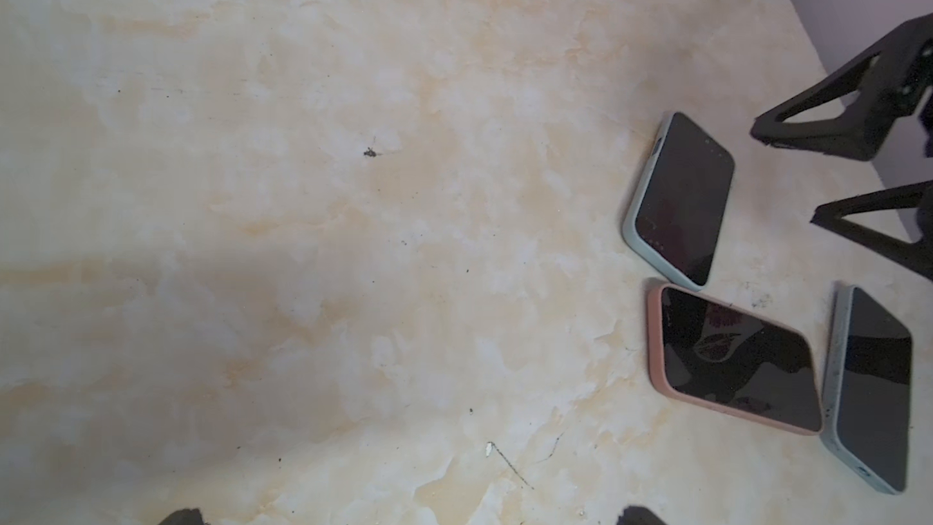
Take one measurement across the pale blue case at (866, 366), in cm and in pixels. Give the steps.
Real span ≈ 15.2 cm
Endpoints: (862, 477), (870, 296)
Span in the image = √((870 − 862)² + (477 − 296)²) = 181 px
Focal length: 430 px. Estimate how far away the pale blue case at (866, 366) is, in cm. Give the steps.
Depth = focal length × real span ÷ span in the image = 430 × 15.2 ÷ 181 = 36.1 cm
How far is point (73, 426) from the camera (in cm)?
18.4
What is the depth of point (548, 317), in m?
0.278
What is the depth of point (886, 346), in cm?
36.3
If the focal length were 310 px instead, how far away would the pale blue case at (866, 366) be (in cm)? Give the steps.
Depth = focal length × real span ÷ span in the image = 310 × 15.2 ÷ 181 = 26.0 cm
